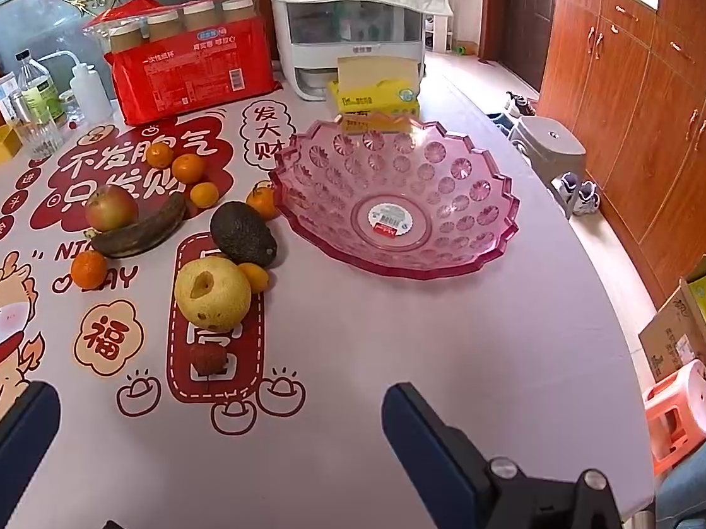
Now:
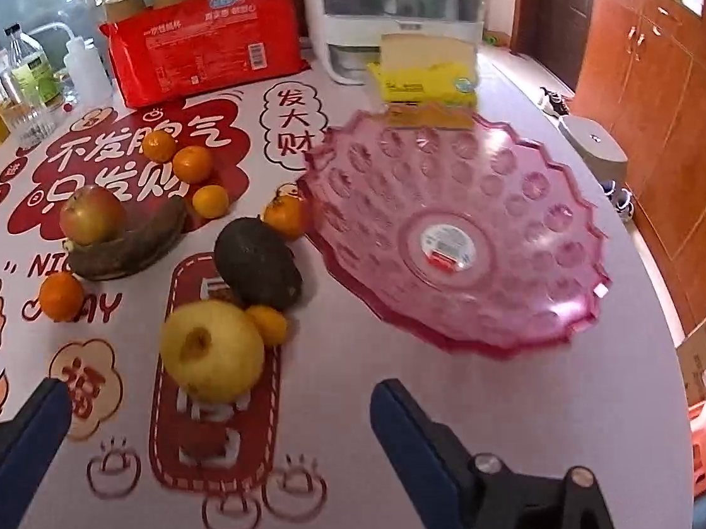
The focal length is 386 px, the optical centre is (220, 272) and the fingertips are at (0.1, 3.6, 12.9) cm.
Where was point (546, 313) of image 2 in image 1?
[465, 257]
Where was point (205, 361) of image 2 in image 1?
[210, 294]
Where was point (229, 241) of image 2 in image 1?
[221, 218]
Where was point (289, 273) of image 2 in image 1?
[267, 241]
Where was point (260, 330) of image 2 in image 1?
[248, 279]
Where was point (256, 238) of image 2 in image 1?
[241, 215]
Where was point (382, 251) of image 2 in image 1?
[337, 224]
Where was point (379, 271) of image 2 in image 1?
[335, 236]
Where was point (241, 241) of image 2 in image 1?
[230, 217]
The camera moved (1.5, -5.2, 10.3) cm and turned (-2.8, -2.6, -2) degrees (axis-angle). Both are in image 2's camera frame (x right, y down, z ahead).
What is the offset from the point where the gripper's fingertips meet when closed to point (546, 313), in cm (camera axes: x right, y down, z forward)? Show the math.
Same point in image 1: (465, 257)
Lens distortion: too large to triangulate
Depth by eye ≈ 20.4 cm
Right of the camera ≈ 23.5 cm
Down from the camera ≈ 2.9 cm
Offset = (right, down, depth) - fingertips = (23.5, 2.9, 20.4) - (0.1, 3.6, 12.9) = (23.4, -0.7, 7.5) cm
Between the fingers? no
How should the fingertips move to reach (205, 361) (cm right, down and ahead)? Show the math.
Same point in image 1: (210, 294)
Lens distortion: small
Corrected for the turn = (210, 294) rotated by (2.8, 2.6, 2) degrees = (227, 275)
Parallax in y = 275 - 361 = -86 px
Pixels from centre = 275 - 272 = 3 px
Depth = (focal length · move down - pixels from centre · move ahead) / parallax = (386 · (-5.2) - 3 · 10.3) / (-86) = (-2007.2 - 30.9) / (-86) = -2038.1 / (-86) = 23.7 cm
Right of the camera = (x - centre x) · depth / focal length = (205 - 220) · 23.7 / 386 = -0.9 cm
Down from the camera = (y - centre y) · depth / focal length = (361 - 272) · 23.7 / 386 = 5.5 cm
Offset = (right, down, depth) - fingertips = (-0.9, 5.5, 23.7) - (0.1, 3.6, 12.9) = (-1.0, 1.9, 10.8) cm
Between the fingers? no
